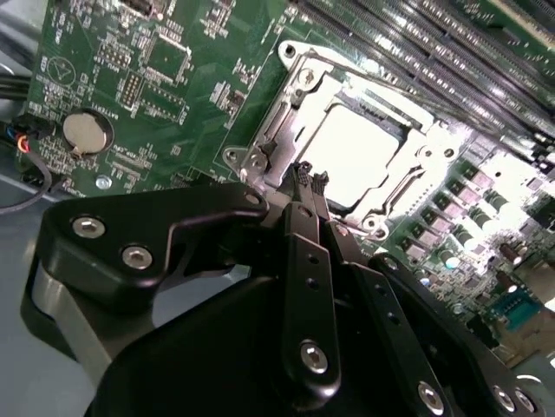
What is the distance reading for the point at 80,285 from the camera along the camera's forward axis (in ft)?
0.227

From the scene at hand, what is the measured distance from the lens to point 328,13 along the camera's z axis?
13.9 cm

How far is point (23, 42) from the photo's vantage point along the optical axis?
0.160 m

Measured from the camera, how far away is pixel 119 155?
0.173 metres

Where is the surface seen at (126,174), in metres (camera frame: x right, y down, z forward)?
(-0.078, -0.016, 0.178)

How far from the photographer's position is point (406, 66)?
151mm

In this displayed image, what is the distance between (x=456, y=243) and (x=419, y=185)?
0.160 ft

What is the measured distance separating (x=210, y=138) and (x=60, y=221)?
0.346ft

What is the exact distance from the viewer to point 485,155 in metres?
0.174

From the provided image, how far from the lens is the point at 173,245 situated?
0.089 meters

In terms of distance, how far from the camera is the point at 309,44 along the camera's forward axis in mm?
147

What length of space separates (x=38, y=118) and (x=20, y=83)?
0.023m

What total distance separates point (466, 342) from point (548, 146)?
11.9 cm

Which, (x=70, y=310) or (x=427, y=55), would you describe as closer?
(x=70, y=310)

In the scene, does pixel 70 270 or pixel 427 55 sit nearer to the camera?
pixel 70 270

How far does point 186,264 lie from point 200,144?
0.279 ft

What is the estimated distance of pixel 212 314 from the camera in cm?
7.4

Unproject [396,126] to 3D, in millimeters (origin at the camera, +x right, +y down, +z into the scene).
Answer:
(57, -38, 163)

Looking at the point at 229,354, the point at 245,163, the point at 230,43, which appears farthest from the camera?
the point at 245,163

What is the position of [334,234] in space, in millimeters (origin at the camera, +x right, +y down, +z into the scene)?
(21, 10, 122)

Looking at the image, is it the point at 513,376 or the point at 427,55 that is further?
the point at 427,55

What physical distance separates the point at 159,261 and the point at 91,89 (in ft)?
0.399

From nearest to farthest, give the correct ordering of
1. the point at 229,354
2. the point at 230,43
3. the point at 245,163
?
the point at 229,354
the point at 230,43
the point at 245,163
